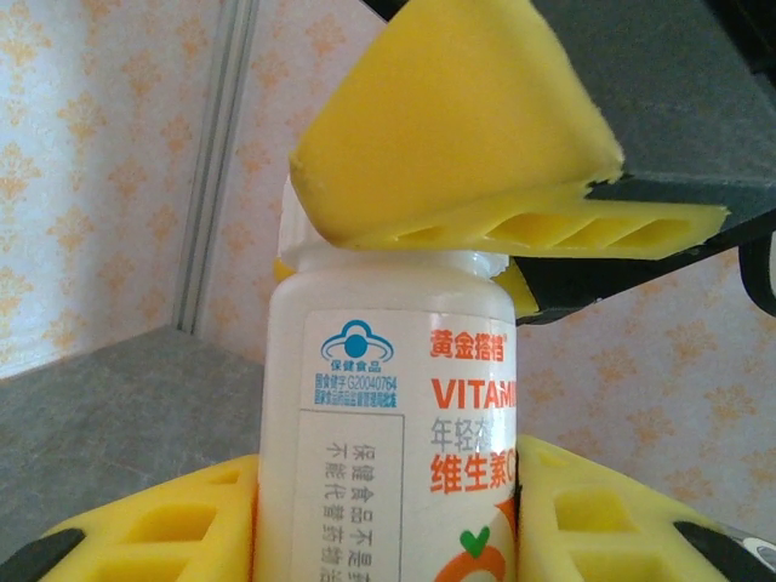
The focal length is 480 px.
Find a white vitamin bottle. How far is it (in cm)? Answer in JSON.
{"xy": [388, 424], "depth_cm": 6.6}
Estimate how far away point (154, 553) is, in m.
0.058
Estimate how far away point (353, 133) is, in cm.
6.2
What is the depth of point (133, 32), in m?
0.527
